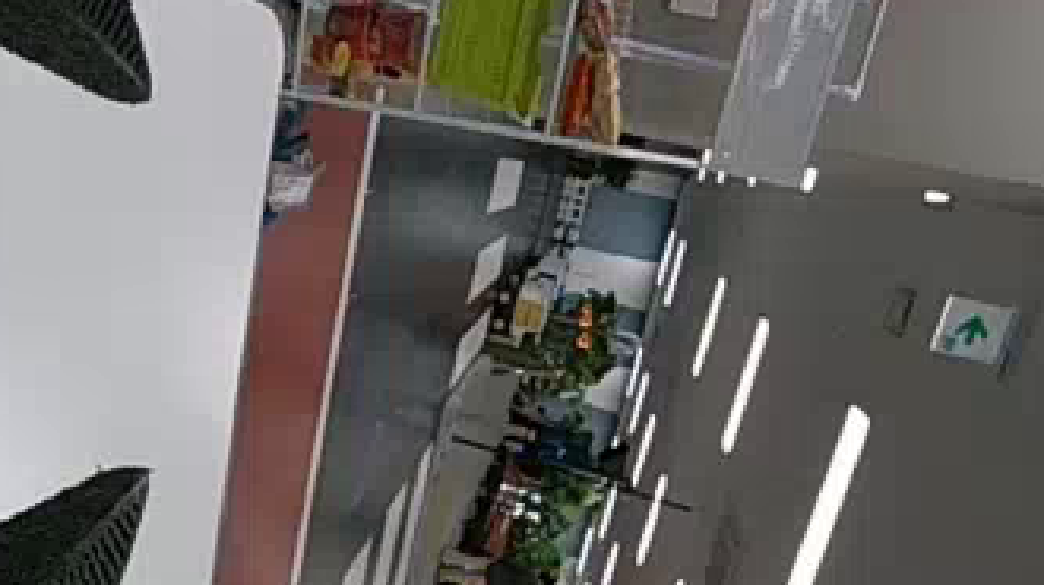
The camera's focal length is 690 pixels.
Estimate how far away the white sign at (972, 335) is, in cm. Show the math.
Real span ~ 22.1 cm
Endpoints: (968, 357), (980, 301)
Span in the image = sqrt((980 - 968)**2 + (357 - 301)**2) = 57 px
Distance = focal length * real span / span in the image = 690 * 22.1 / 57 = 267.5 cm
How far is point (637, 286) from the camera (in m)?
12.257
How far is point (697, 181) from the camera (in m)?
12.194
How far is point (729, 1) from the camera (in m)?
1.842
